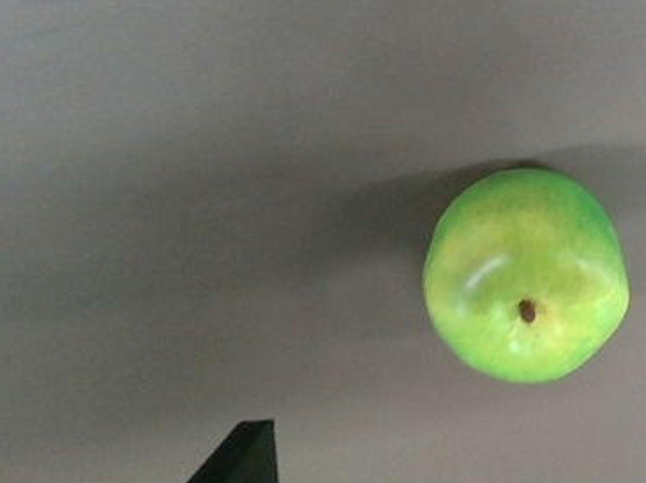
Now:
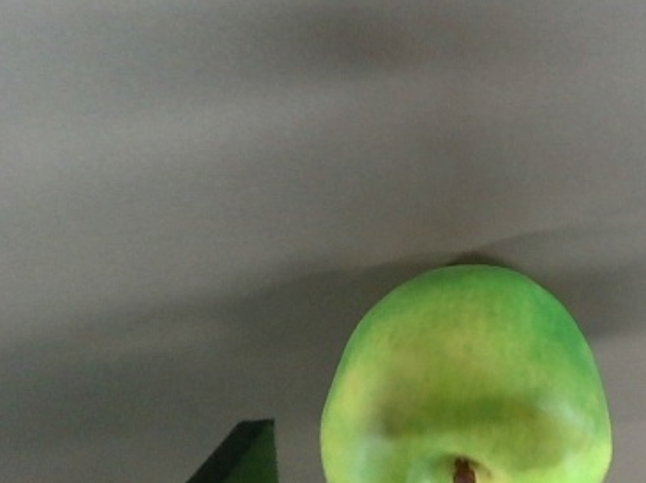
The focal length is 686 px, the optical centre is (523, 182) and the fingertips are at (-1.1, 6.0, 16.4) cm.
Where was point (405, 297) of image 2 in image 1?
[483, 188]
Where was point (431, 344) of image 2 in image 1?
[508, 218]
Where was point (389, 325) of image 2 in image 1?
[475, 206]
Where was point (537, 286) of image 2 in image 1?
[576, 183]
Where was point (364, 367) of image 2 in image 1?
[459, 234]
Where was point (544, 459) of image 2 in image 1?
[584, 298]
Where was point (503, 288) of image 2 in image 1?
[555, 183]
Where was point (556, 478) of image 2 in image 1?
[591, 313]
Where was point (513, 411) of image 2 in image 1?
[564, 264]
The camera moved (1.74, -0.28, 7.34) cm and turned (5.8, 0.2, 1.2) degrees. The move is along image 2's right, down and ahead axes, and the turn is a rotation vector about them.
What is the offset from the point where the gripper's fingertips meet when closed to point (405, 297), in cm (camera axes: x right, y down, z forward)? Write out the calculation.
Same point in image 1: (483, 188)
Lens distortion: small
Corrected for the turn = (483, 188) rotated by (-5.8, -0.2, -1.2) degrees = (481, 259)
Parallax in x = 481 - 405 = 76 px
Pixels from centre = 481 - 523 = -42 px
Depth = (focal length * move right - pixels from centre * move ahead) / parallax = (686 * 1.74 - (-42) * 7.34) / 76 = (1193.64 - (-308.28)) / 76 = 1501.92 / 76 = 19.8 cm
Right of the camera = (x - centre x) * depth / focal length = (405 - 523) * 19.8 / 686 = -3.4 cm
Down from the camera = (y - centre y) * depth / focal length = (297 - 182) * 19.8 / 686 = 3.3 cm
From the fingertips = (right, down, depth) - fingertips = (-3.4, 3.3, 19.8) - (-1.1, 6.0, 16.4) = (-2.3, -2.7, 3.4) cm
Would the fingertips close on that exact spot? no
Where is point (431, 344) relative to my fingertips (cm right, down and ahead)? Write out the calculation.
Same point in image 1: (508, 218)
Lens distortion: small
Corrected for the turn = (508, 218) rotated by (-5.8, -0.2, -1.2) degrees = (507, 289)
Parallax in x = 507 - 431 = 76 px
Pixels from centre = 507 - 523 = -16 px
Depth = (focal length * move right - pixels from centre * move ahead) / parallax = (686 * 1.74 - (-16) * 7.34) / 76 = (1193.64 - (-117.44)) / 76 = 1311.08 / 76 = 17.3 cm
Right of the camera = (x - centre x) * depth / focal length = (431 - 523) * 17.3 / 686 = -2.3 cm
Down from the camera = (y - centre y) * depth / focal length = (344 - 182) * 17.3 / 686 = 4.1 cm
From the fingertips = (right, down, depth) - fingertips = (-2.3, 4.1, 17.3) - (-1.1, 6.0, 16.4) = (-1.2, -1.9, 0.9) cm
Would the fingertips close on that exact spot? maybe
